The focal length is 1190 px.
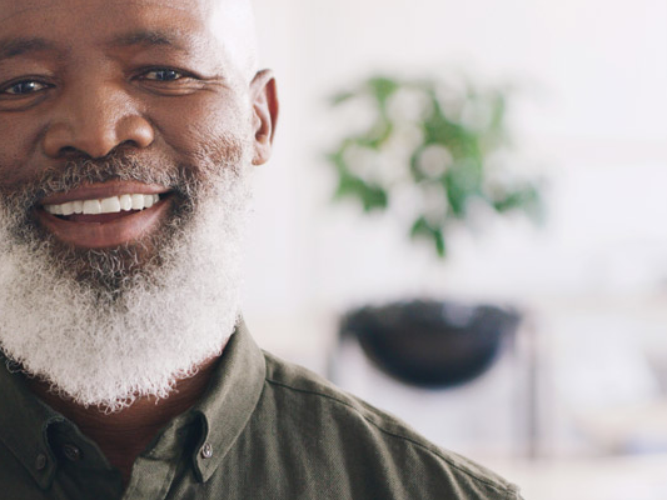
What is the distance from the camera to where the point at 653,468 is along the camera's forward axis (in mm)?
3419

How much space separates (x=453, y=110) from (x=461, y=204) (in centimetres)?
18

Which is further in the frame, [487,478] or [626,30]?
[626,30]

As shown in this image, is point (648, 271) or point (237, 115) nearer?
point (237, 115)

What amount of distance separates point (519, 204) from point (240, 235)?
1421 millimetres

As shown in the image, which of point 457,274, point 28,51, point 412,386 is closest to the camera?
point 28,51

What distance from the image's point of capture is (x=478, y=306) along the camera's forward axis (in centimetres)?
228

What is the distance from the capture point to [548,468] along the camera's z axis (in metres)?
3.38

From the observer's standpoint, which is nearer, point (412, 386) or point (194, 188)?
point (194, 188)

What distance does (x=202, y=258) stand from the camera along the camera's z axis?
3.27 ft

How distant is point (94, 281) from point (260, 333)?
3.82 m

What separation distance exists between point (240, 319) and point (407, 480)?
21cm

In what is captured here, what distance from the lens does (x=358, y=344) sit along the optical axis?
231 cm

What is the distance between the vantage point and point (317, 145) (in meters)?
5.88

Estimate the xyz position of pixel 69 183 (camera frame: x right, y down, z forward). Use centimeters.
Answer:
(-21, -5, 92)

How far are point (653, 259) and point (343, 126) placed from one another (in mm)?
1694

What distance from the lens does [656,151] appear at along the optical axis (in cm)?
618

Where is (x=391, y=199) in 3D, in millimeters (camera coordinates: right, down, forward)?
(114, -102, 2430)

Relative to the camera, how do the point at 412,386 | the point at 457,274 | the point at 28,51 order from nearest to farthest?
the point at 28,51 → the point at 412,386 → the point at 457,274

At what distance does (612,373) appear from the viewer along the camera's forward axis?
6006mm

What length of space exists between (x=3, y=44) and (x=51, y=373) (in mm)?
273

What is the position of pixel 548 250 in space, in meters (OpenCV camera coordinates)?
(1.07, 0.00, 6.09)

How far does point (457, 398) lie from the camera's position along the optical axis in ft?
19.4
